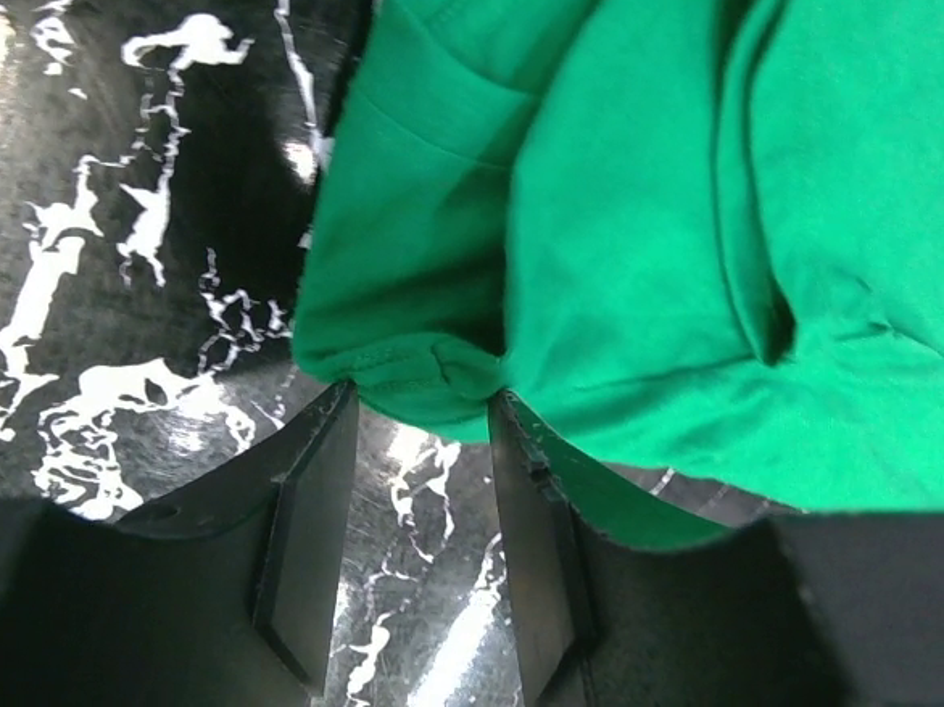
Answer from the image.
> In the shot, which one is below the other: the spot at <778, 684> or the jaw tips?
the spot at <778, 684>
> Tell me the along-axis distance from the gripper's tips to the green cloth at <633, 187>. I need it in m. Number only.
0.058
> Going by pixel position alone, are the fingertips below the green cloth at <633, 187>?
yes
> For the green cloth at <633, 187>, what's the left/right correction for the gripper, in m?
right 0.057
